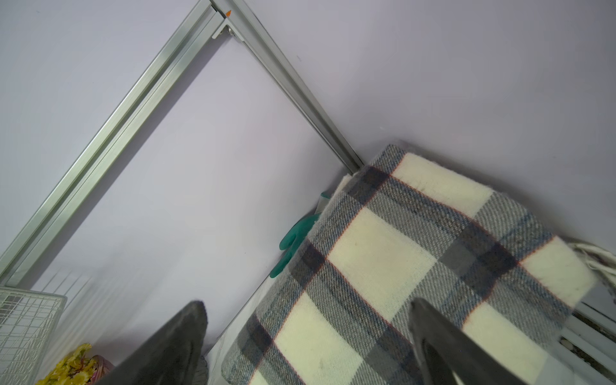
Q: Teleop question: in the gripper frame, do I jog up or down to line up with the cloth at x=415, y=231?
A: Down.
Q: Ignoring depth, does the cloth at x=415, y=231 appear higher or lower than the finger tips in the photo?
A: Higher.
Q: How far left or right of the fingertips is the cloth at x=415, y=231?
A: Right 11.9 cm.
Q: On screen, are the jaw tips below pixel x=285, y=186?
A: Yes.
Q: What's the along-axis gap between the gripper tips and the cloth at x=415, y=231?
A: 12.7 cm.
